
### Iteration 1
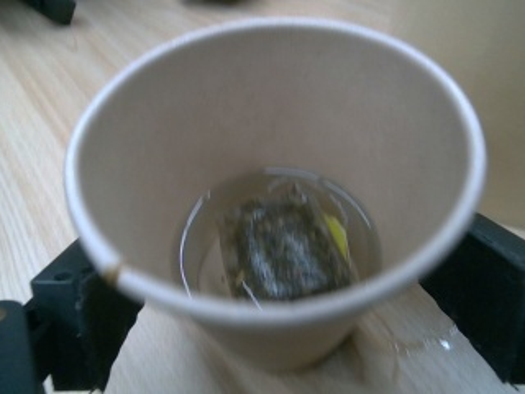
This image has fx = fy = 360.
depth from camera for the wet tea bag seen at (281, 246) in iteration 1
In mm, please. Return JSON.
{"estimate_mm": 92}

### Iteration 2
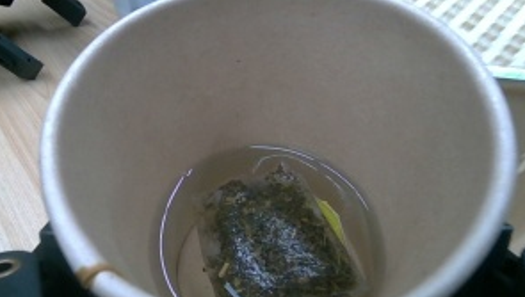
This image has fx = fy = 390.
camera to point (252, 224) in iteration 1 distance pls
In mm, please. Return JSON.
{"estimate_mm": 96}

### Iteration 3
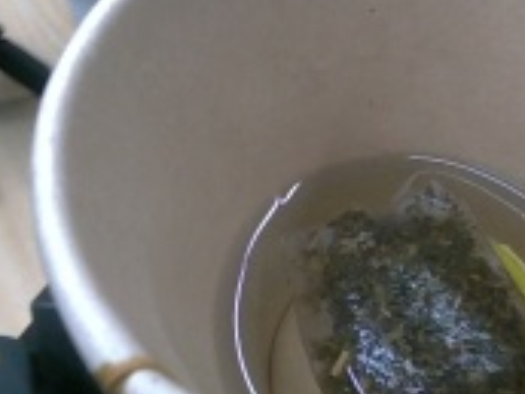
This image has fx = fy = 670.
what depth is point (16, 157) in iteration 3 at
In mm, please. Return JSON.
{"estimate_mm": 428}
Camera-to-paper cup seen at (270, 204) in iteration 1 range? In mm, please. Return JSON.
{"estimate_mm": 99}

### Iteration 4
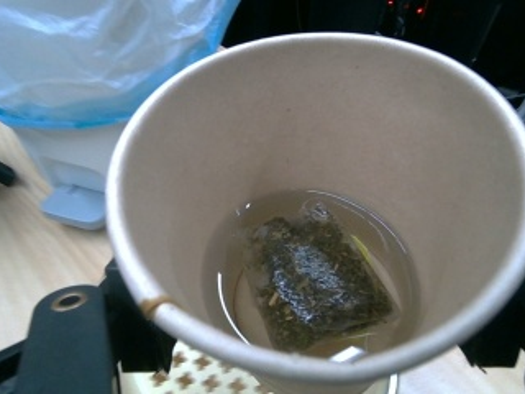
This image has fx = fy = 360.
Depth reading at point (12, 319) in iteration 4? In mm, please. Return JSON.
{"estimate_mm": 298}
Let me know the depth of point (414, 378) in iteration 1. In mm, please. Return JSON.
{"estimate_mm": 112}
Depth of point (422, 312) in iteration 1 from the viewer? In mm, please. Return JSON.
{"estimate_mm": 125}
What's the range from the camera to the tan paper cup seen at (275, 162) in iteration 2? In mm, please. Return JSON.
{"estimate_mm": 147}
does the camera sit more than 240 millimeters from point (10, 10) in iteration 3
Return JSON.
{"estimate": true}
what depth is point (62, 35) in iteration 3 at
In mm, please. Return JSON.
{"estimate_mm": 515}
